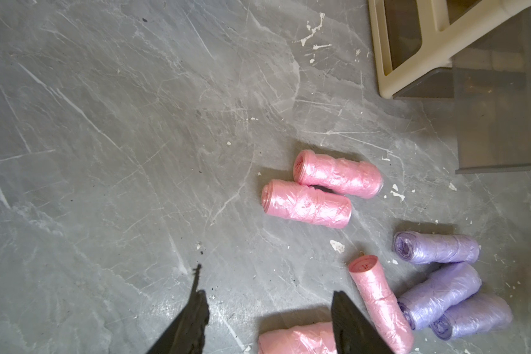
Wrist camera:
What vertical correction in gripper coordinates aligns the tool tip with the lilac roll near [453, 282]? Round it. Down 0.13 m
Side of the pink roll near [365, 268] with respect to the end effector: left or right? Right
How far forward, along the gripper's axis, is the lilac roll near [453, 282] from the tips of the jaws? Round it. 0.12 m
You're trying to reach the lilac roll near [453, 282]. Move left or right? Right
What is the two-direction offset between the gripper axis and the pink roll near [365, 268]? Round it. Right 0.11 m, down 0.10 m
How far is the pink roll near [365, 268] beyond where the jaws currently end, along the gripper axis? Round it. 0.11 m
